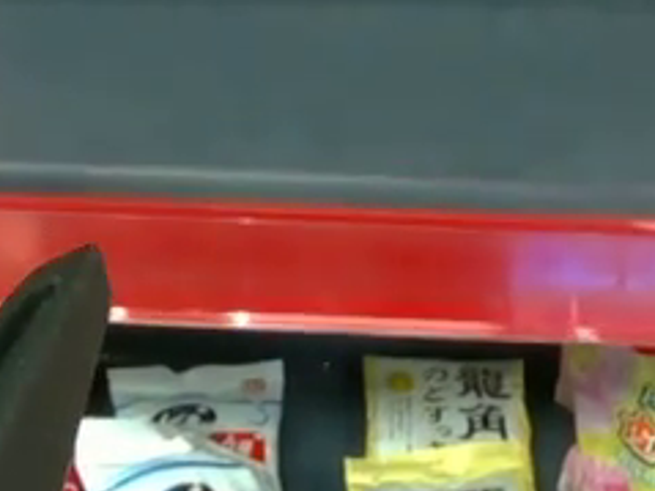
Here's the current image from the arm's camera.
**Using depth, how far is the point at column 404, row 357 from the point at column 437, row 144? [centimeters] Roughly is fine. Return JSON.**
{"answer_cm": 44}

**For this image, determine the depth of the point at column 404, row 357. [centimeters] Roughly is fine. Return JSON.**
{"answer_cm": 71}

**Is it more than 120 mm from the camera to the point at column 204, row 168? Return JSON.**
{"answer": true}

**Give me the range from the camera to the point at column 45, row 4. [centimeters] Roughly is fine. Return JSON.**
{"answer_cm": 37}

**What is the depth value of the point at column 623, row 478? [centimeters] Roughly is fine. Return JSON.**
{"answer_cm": 54}

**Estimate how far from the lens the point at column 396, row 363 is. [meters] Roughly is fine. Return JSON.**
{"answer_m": 0.70}

